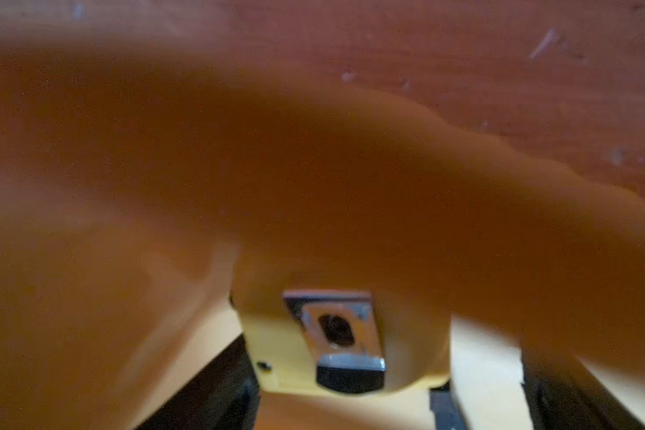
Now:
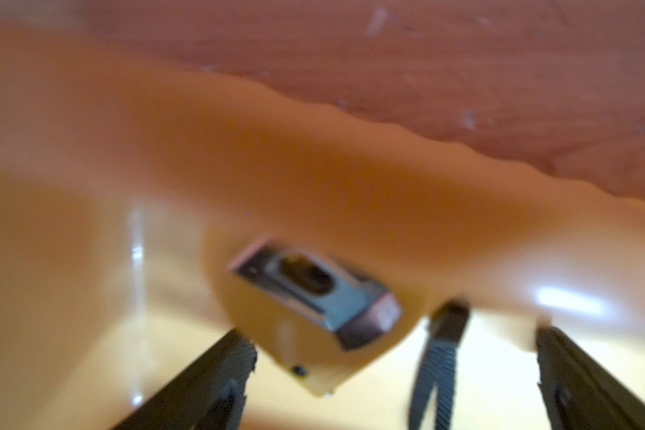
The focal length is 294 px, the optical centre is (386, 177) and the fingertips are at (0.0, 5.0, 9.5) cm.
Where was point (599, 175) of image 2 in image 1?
out of view
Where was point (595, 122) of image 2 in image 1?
out of view
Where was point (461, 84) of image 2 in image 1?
[619, 119]
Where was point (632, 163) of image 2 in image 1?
out of view
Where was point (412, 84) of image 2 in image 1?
[565, 113]
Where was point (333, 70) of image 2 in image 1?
[479, 91]
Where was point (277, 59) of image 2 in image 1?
[425, 73]
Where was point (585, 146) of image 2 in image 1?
out of view
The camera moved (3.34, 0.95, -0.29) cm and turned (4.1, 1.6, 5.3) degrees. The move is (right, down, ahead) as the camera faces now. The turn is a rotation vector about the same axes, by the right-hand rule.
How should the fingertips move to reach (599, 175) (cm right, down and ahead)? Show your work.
Match in image 1: out of view, so can't triangulate
Estimated depth ≈ 8.2 cm
Right of the camera = (x − centre x) × depth ÷ focal length = (599 − 386) × 8.2 ÷ 294 = 5.9 cm
Down from the camera = (y − centre y) × depth ÷ focal length = (175 − 177) × 8.2 ÷ 294 = -0.1 cm
Offset = (right, down, depth) − fingertips = (5.9, -0.1, 8.2) − (0.0, 5.0, 9.5) = (5.9, -5.1, -1.3) cm
Would closing now pinch that exact spot? no
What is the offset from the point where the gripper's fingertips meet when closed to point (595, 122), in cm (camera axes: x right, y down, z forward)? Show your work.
Match in image 1: out of view, so can't triangulate
Estimated depth ≈ 7.7 cm
Right of the camera = (x − centre x) × depth ÷ focal length = (595 − 386) × 7.7 ÷ 294 = 5.5 cm
Down from the camera = (y − centre y) × depth ÷ focal length = (122 − 177) × 7.7 ÷ 294 = -1.4 cm
Offset = (right, down, depth) − fingertips = (5.5, -1.4, 7.7) − (0.0, 5.0, 9.5) = (5.5, -6.4, -1.8) cm
Would closing now pinch that exact spot? no
